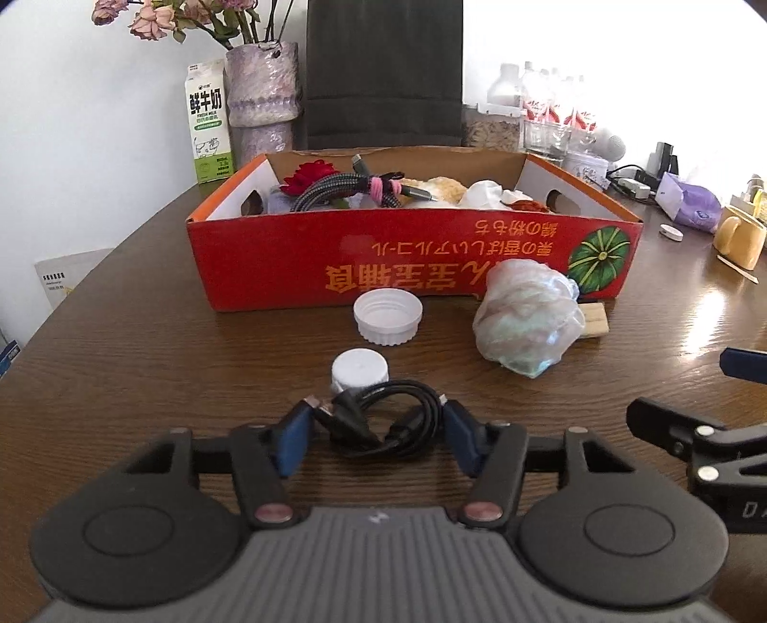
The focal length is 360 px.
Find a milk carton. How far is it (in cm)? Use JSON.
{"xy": [209, 122], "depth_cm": 51.7}
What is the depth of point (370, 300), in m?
0.226
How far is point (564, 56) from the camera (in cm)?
51.1
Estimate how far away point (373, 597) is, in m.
0.039
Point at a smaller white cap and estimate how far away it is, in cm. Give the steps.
Pixel: (360, 368)
Opposite edges: (331, 380), (384, 358)
Apparent span = √((384 - 331)² + (380 - 358)²) = 57 px
Real span ≈ 3.1 cm
Distance from the camera = focal length × real span / apparent span = 360 × 3.1 / 57 = 19.6 cm
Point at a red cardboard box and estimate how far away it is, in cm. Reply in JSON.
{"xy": [269, 261], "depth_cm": 21.8}
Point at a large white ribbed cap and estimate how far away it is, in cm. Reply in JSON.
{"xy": [387, 317], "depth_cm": 21.2}
